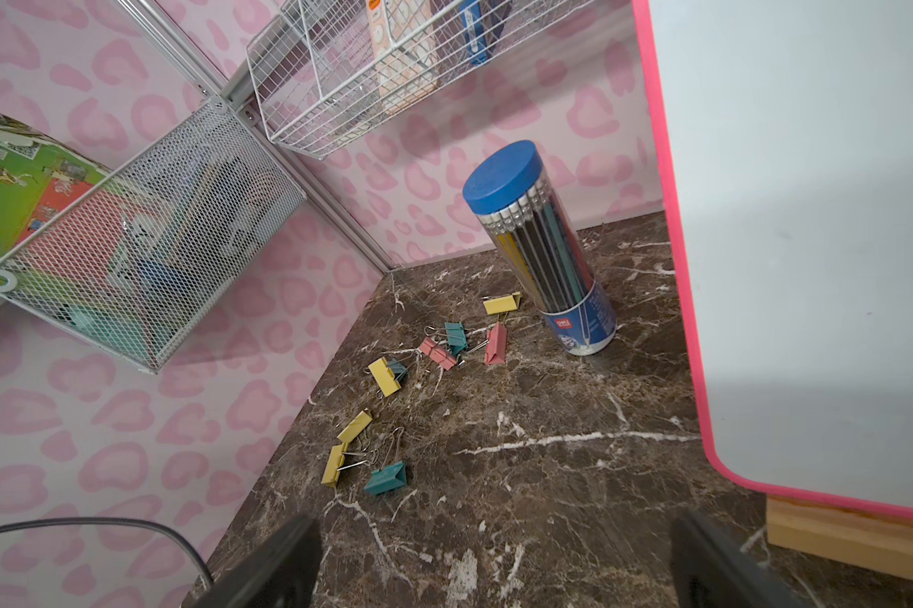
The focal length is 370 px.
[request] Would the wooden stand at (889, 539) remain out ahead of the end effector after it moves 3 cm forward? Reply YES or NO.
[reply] YES
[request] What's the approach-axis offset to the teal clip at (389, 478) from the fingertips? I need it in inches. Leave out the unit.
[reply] 9.7
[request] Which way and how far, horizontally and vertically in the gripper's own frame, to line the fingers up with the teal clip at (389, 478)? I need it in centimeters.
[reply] left by 11.9; down by 25.2
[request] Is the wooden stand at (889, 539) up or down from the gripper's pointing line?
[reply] down
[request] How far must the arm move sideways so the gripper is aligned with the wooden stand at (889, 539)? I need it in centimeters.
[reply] right by 18.5
